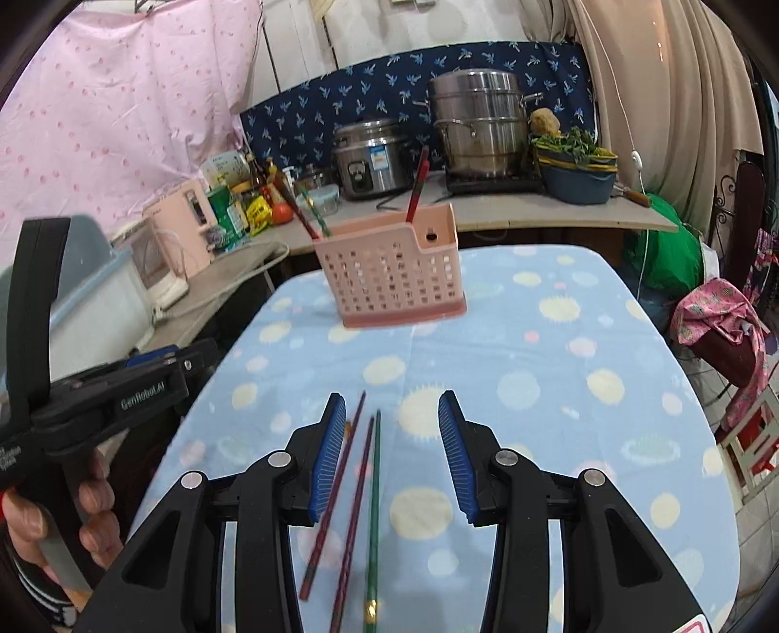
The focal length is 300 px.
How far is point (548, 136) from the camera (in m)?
0.568
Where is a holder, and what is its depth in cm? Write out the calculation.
Location: (390, 273)
Opposite edges: (325, 274), (458, 252)
Size in pixels = sqrt((458 - 325)**2 + (274 - 252)**2) = 135 px
Real size ~ 18.1 cm
Distance from the camera = focal length * real size / size in pixels = 300 * 18.1 / 135 = 40.2 cm
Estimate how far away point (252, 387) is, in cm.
39.2
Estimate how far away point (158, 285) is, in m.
0.546
